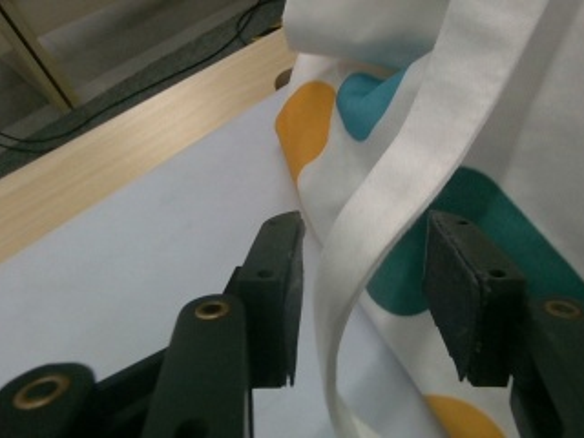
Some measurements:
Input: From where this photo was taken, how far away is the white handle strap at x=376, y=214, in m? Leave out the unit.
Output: 0.097
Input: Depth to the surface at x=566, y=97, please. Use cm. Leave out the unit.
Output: 11.7
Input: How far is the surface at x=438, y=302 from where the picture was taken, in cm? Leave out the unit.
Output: 9.1
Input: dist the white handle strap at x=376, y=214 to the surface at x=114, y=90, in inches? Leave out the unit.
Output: 59.4
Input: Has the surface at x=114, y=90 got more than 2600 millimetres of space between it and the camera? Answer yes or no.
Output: no
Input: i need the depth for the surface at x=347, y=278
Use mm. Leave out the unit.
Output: 95
